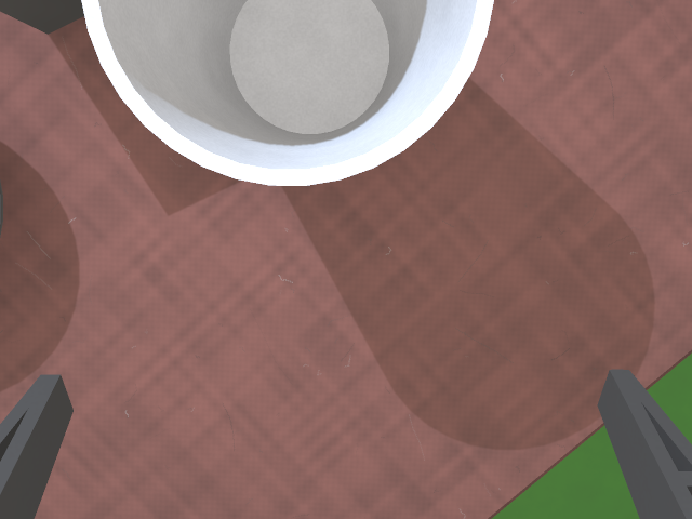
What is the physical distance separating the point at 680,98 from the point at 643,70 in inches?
0.54

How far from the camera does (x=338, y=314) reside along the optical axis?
0.203 m

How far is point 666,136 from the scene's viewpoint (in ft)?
0.644

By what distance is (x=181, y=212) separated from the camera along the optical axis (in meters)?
0.199

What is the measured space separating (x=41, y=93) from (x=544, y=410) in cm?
17.9

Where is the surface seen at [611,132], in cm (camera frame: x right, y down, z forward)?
(7.9, -3.8, 19.6)

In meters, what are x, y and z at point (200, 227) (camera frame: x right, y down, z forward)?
(-0.044, -0.010, 0.199)

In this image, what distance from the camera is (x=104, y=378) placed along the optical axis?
0.205 m

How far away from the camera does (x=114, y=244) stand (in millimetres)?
200

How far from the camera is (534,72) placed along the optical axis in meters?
0.194

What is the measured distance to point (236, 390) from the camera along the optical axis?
20.6 cm

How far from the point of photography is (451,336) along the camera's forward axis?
0.204 m

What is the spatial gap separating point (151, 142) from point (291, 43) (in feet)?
0.165

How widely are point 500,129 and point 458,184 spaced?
20 millimetres

